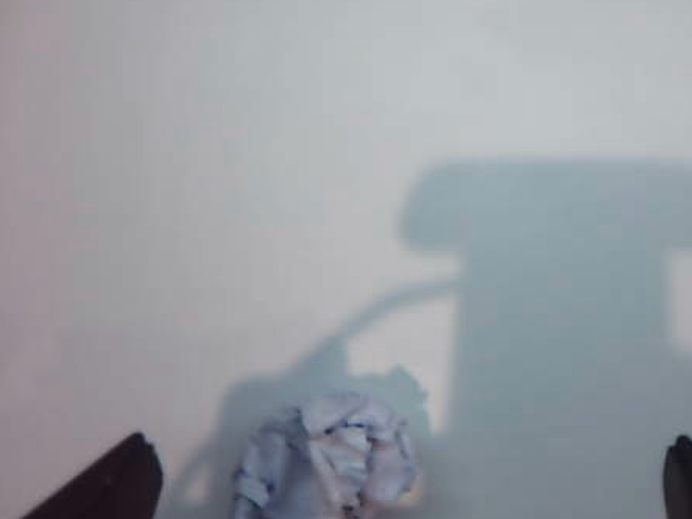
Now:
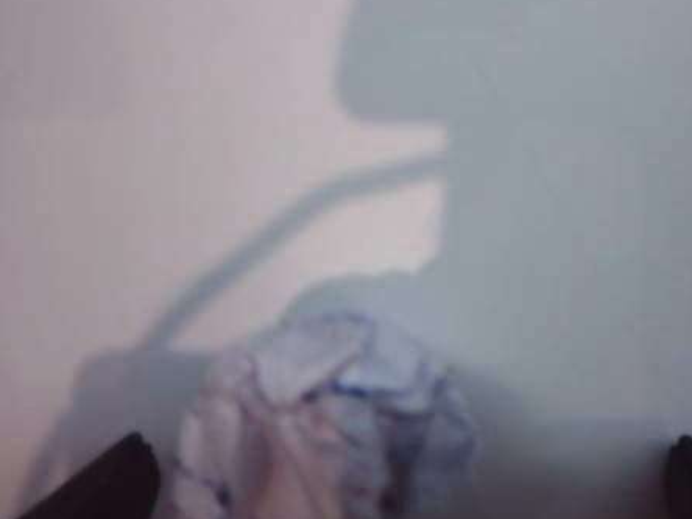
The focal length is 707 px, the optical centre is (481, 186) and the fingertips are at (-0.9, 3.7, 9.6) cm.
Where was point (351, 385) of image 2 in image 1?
[354, 422]
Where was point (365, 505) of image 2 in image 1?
[352, 495]
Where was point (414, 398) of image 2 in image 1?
[386, 434]
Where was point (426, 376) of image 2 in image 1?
[391, 424]
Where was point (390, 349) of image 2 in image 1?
[375, 408]
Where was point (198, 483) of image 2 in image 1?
[256, 481]
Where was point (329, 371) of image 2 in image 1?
[341, 417]
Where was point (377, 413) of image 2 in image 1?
[366, 439]
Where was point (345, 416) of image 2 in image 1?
[351, 439]
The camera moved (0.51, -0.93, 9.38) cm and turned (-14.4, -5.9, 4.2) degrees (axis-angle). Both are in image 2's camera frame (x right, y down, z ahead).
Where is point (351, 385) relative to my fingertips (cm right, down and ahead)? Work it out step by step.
Match in image 1: (354, 422)
Lens distortion: small
Without the rotation = (354, 422) rotated by (14.4, 5.9, -4.2) degrees = (443, 240)
Parallax in y = 240 − 385 = -145 px
Pixels from centre = 240 − 186 = 54 px
Depth = (focal length × move down − pixels from centre × move ahead) ÷ parallax = (707 × (-0.93) − 54 × 9.38) ÷ (-145) = (-657.51 − 506.52) ÷ (-145) = -1164.03 ÷ (-145) = 8.0 cm
Right of the camera = (x − centre x) × depth ÷ focal length = (351 − 481) × 8.0 ÷ 707 = -1.5 cm
Down from the camera = (y − centre y) × depth ÷ focal length = (385 − 186) × 8.0 ÷ 707 = 2.3 cm
Offset = (right, down, depth) − fingertips = (-1.5, 2.3, 8.0) − (-0.9, 3.7, 9.6) = (-0.6, -1.4, -1.6) cm
If I closed now, would that point be between the fingertips? no
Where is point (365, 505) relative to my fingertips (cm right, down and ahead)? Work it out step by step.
Match in image 1: (352, 495)
Lens distortion: small
Without the rotation = (352, 495) rotated by (14.4, 5.9, -4.2) degrees = (448, 304)
Parallax in y = 304 − 505 = -201 px
Pixels from centre = 304 − 186 = 118 px
Depth = (focal length × move down − pixels from centre × move ahead) ÷ parallax = (707 × (-0.93) − 118 × 9.38) ÷ (-201) = (-657.51 − 1106.84) ÷ (-201) = -1764.35 ÷ (-201) = 8.8 cm
Right of the camera = (x − centre x) × depth ÷ focal length = (365 − 481) × 8.8 ÷ 707 = -1.4 cm
Down from the camera = (y − centre y) × depth ÷ focal length = (505 − 186) × 8.8 ÷ 707 = 4.0 cm
Offset = (right, down, depth) − fingertips = (-1.4, 4.0, 8.8) − (-0.9, 3.7, 9.6) = (-0.5, 0.3, -0.8) cm
If I closed now, would that point be between the fingertips? yes
